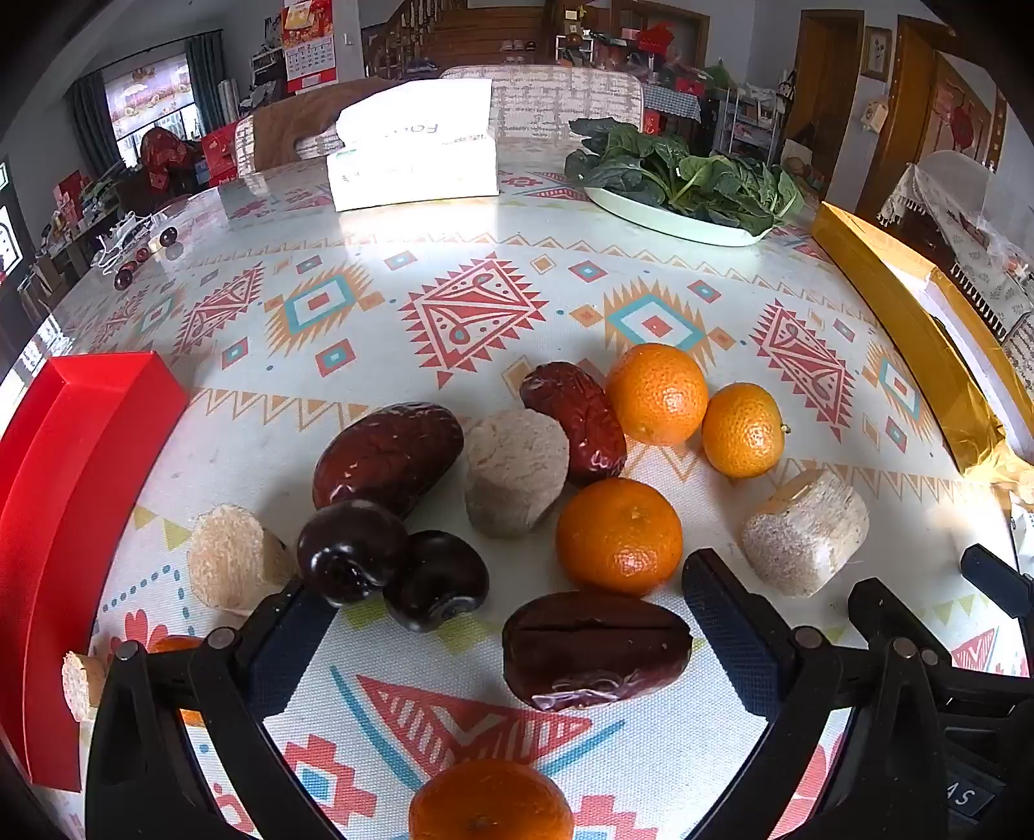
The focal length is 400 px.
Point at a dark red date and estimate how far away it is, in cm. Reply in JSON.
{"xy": [393, 453], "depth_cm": 10.9}
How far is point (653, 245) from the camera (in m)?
0.24
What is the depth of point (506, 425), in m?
0.11
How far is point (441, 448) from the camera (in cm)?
12.0
